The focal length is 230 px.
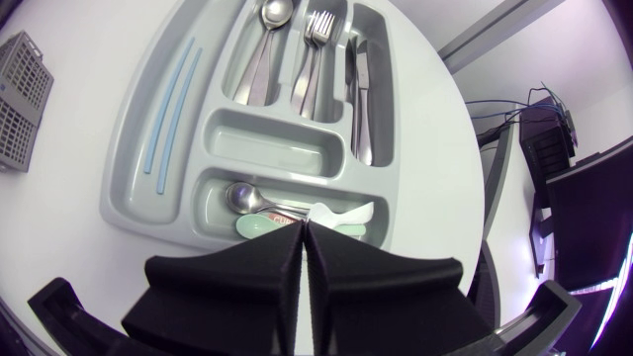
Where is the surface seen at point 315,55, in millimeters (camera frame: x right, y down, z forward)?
(10, -151, 280)

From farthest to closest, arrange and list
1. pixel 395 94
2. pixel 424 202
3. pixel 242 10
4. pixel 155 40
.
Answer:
pixel 424 202, pixel 395 94, pixel 242 10, pixel 155 40

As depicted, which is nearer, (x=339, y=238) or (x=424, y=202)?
(x=339, y=238)

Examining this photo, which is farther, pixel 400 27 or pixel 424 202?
pixel 400 27

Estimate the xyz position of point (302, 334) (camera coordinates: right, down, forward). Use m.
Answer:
(-0.006, 0.182, 0.194)

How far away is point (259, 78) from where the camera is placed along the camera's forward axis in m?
0.243

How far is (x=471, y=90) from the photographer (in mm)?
694

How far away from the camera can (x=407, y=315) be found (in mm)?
33

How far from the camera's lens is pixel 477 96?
2.335ft

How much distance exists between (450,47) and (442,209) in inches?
15.68

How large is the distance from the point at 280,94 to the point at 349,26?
16.0cm

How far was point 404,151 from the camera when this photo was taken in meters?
0.296

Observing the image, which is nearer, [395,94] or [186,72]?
[186,72]

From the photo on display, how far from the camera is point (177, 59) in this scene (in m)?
0.215

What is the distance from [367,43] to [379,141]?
0.183m

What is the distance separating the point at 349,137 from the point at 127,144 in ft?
0.706

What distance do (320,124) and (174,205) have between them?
160 mm

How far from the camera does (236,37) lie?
0.192 m

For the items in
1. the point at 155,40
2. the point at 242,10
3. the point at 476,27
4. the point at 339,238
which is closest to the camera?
the point at 339,238

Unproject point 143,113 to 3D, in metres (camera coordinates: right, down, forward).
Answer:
(-0.166, -0.054, 0.179)

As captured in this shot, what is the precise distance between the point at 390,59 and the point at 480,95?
77.0cm

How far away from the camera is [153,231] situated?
0.149 meters

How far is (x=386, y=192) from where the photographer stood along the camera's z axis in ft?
0.722
